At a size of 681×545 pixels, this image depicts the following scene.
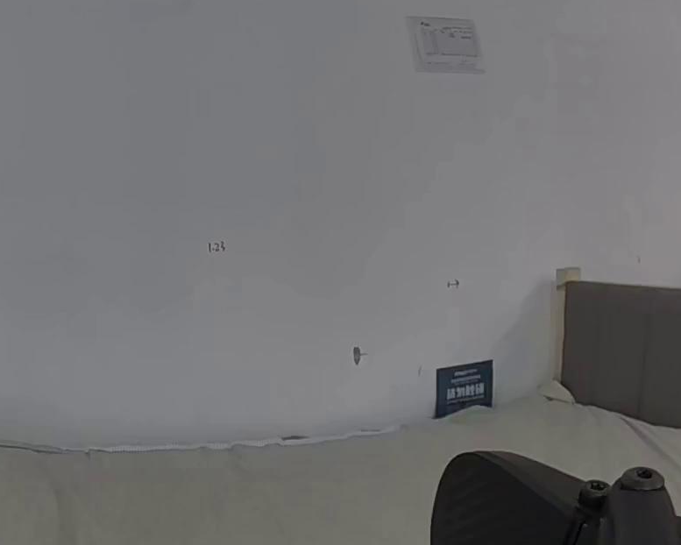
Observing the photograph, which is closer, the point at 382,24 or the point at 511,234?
the point at 382,24

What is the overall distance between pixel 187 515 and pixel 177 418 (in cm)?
41.7

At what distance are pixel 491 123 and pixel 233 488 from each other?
3.677ft

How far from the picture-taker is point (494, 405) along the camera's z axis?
1.39m

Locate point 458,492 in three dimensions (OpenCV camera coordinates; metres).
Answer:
(0.027, 0.044, 0.098)

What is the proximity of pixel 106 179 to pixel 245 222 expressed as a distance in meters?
0.35

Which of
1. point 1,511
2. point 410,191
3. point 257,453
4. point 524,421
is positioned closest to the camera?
point 1,511

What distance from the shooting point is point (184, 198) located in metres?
1.13

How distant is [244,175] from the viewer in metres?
1.17

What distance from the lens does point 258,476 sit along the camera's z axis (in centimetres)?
95.0

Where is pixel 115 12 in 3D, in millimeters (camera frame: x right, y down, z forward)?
(-532, -658, 1044)

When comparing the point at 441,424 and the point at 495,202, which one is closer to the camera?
the point at 441,424

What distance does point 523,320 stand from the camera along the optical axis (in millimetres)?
1417

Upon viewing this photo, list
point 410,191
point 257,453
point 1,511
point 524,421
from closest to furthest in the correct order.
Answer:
point 1,511 → point 257,453 → point 524,421 → point 410,191

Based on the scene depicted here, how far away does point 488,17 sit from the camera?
1357mm

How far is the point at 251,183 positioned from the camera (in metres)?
1.17

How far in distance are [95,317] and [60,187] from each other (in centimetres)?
33.0

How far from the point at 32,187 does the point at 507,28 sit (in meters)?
1.42

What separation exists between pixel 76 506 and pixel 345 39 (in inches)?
48.26

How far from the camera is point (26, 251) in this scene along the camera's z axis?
102.4 centimetres

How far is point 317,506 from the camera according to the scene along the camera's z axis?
32.99 inches

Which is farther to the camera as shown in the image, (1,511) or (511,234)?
(511,234)

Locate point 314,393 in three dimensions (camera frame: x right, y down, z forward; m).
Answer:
(-0.055, 0.302, 1.246)
